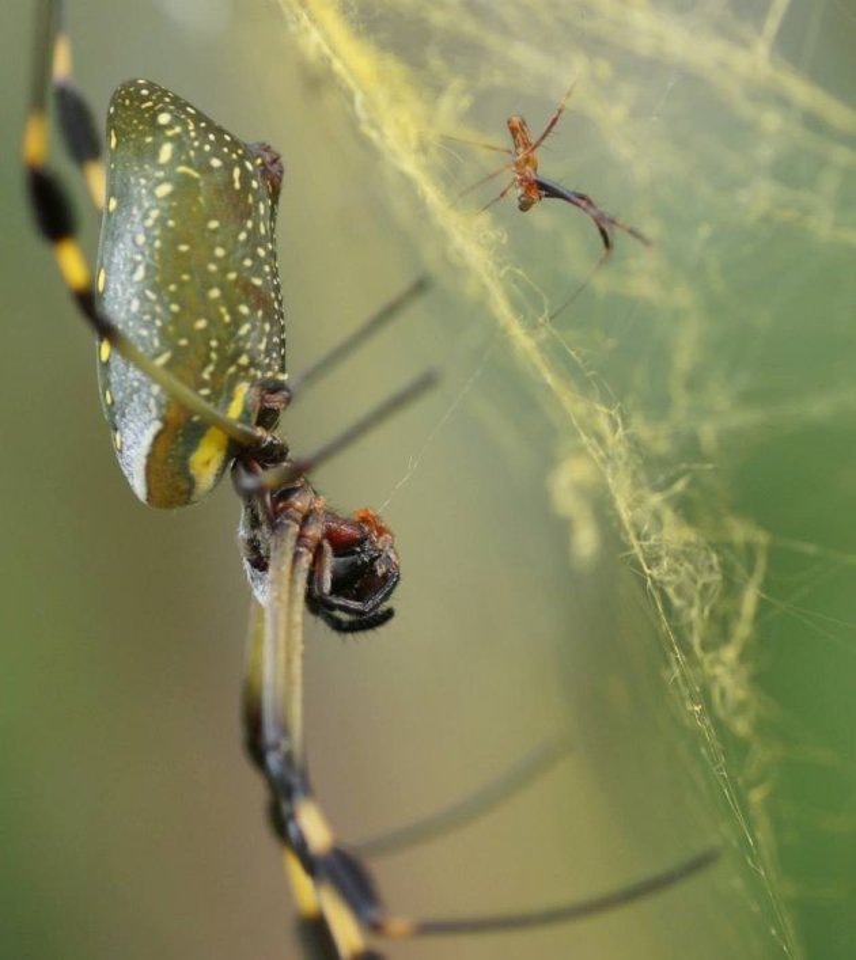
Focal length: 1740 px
The distance between the lens and the small red spider @ (549, 188) is 5 in.
